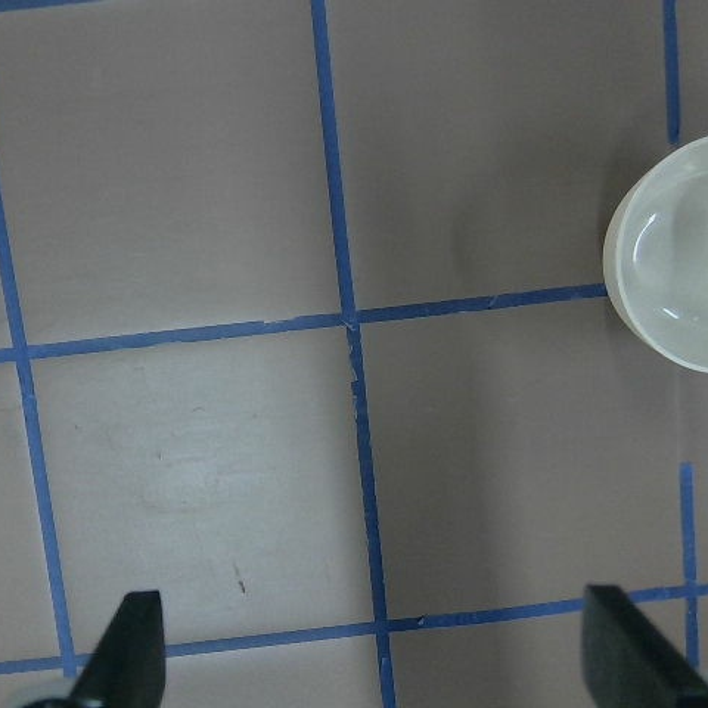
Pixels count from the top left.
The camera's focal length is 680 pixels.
Identify whether the end effector should move up or down in the wrist image to point at the bowl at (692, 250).
up
In the direction the gripper is pointing, how far off is the bowl in millimetres? Digits only.
346
Test item: indicate whether the bowl is located left or right of the gripper.
right
